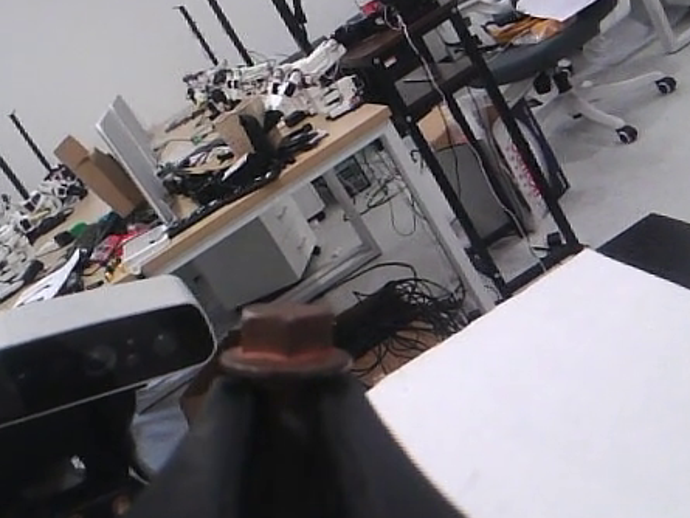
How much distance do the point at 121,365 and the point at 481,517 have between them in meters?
0.399

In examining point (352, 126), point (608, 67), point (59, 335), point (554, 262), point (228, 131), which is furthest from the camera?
point (608, 67)

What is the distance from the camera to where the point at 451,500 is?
22.59 inches

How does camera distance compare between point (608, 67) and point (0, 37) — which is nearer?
point (608, 67)

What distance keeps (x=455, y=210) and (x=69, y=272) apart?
1090mm

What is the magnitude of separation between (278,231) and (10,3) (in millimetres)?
2602

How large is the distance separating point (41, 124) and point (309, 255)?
230.9 centimetres

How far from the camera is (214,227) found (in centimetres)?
177.0

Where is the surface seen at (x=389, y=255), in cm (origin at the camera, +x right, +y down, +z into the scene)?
(17.8, -1.6, 305.0)

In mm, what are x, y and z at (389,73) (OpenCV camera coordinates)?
(120, -497, 2030)

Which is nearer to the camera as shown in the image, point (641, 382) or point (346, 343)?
point (641, 382)

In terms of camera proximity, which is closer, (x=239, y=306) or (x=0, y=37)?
(x=239, y=306)

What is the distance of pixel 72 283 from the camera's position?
1.960 metres

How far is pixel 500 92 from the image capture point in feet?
6.958

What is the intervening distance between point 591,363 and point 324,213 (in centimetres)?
309.4

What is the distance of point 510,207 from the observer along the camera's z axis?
253.0 centimetres

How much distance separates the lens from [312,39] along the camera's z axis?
6.938 ft

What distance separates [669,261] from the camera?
0.689 meters

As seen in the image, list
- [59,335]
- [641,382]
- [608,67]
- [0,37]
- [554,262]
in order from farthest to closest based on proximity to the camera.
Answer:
1. [0,37]
2. [608,67]
3. [554,262]
4. [641,382]
5. [59,335]

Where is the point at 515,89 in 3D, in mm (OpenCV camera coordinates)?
(622, -623, 2815)

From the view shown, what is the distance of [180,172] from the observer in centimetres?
232.7

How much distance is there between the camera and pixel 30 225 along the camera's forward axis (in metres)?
2.349

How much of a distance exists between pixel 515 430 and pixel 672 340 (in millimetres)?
135
